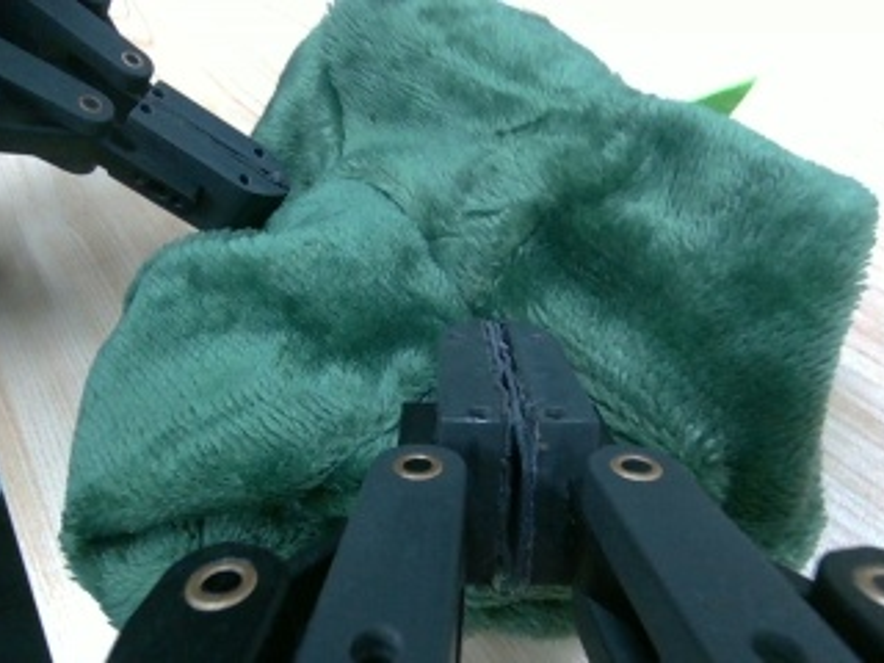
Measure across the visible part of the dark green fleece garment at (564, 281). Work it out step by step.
True size ≈ 13.0 cm
Opposite edges: (123, 321), (865, 255)
Size in the image = √((865 − 123)² + (321 − 255)²) = 745 px
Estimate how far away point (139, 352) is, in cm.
10.0
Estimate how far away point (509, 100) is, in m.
0.135
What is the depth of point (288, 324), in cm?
12.2
